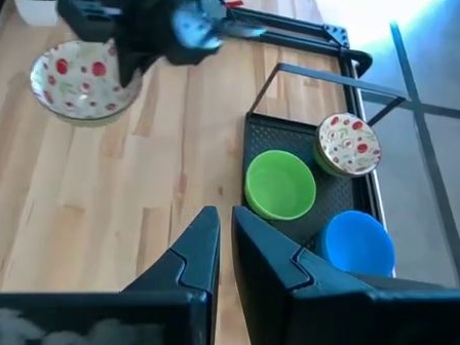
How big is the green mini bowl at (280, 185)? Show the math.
True size ≈ 11.5 cm
Edges: (246, 182), (316, 187)
Size in the image = √((316 - 246)² + (187 - 182)²) = 70 px
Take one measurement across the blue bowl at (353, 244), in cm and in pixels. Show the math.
True size ≈ 12.1 cm
Edges: (320, 236), (393, 248)
Size in the image = √((393 - 320)² + (248 - 236)²) = 74 px
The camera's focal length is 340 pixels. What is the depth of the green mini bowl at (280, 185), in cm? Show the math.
Depth = focal length × true size / size in the image = 340 × 11.5 / 70 = 55.9 cm
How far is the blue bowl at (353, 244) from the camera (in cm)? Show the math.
Depth = focal length × true size / size in the image = 340 × 12.1 / 74 = 55.6 cm
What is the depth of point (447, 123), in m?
2.01
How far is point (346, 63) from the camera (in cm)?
76.9
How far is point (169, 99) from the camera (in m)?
0.64
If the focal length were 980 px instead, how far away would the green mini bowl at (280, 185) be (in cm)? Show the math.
Depth = focal length × true size / size in the image = 980 × 11.5 / 70 = 161.0 cm
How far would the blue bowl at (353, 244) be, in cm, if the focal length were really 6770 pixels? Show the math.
Depth = focal length × true size / size in the image = 6770 × 12.1 / 74 = 1107.0 cm
